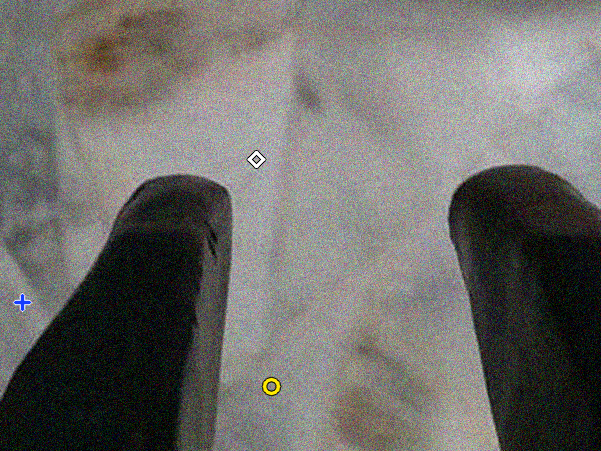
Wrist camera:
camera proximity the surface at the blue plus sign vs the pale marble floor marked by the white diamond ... The pale marble floor marked by the white diamond.
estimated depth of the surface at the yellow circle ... 73.9 cm.
